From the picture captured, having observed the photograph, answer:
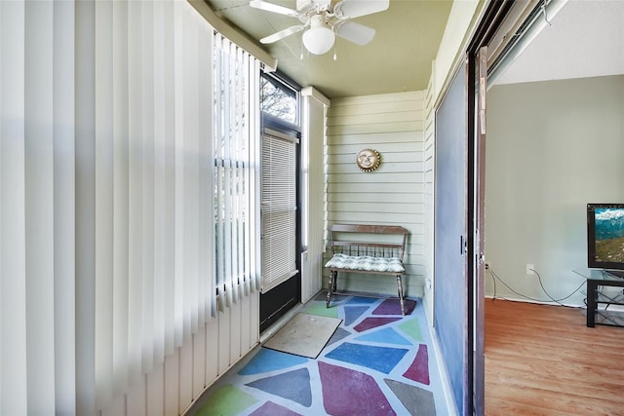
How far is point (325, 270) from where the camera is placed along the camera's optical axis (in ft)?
13.5

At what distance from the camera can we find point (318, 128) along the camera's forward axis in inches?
150

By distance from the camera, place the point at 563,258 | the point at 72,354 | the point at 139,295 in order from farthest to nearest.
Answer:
the point at 563,258 → the point at 139,295 → the point at 72,354

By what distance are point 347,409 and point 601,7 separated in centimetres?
311

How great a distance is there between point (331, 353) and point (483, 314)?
1.37 metres

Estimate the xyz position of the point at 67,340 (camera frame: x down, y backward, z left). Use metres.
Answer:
(0.47, -1.05, 0.86)

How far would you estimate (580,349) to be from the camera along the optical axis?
2.46 metres

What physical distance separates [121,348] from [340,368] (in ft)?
5.04

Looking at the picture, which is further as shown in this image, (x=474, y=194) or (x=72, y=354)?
(x=474, y=194)

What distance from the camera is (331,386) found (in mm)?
2045

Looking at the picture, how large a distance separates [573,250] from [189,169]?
157 inches

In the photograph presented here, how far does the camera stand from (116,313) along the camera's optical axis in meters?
1.25

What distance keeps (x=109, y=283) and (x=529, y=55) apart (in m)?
3.67

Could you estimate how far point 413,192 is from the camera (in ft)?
12.2

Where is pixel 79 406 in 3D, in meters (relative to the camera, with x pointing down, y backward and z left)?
(0.75, -1.12, 0.87)

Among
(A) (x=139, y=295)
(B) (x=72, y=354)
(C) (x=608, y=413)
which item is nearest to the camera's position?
(B) (x=72, y=354)

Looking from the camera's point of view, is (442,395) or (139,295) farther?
(442,395)

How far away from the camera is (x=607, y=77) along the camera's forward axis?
3180 mm

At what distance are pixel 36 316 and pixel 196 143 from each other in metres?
1.09

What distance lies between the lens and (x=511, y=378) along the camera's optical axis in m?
2.10

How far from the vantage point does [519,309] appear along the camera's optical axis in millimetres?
3271

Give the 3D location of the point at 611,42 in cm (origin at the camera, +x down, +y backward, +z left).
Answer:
(-136, -246, -246)

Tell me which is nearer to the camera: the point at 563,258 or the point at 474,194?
the point at 474,194
